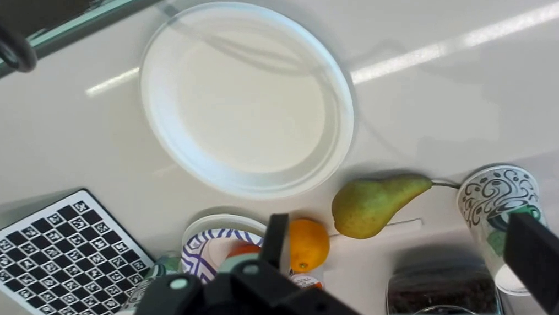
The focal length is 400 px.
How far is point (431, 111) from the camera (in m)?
0.411
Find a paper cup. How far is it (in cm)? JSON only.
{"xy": [499, 192], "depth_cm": 41.5}
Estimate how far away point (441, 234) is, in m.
0.513
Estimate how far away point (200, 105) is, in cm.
43.5
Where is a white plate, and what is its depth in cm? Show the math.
Position in the image: (247, 92)
Edge pixels: (146, 50), (347, 150)
Apparent size = √((347 - 146)² + (150 - 50)²) = 225 px
Actual size ≈ 22.1 cm
Depth = focal length · actual size / apparent size = 400 · 22.1 / 225 = 39.3 cm
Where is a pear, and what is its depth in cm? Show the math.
Position in the image: (369, 198)
Edge pixels: (337, 229), (401, 174)
Apparent size = √((401 - 337)² + (229 - 174)²) = 84 px
Actual size ≈ 9.6 cm
Depth = focal length · actual size / apparent size = 400 · 9.6 / 84 = 45.7 cm
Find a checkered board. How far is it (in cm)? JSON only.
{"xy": [63, 259], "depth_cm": 57.4}
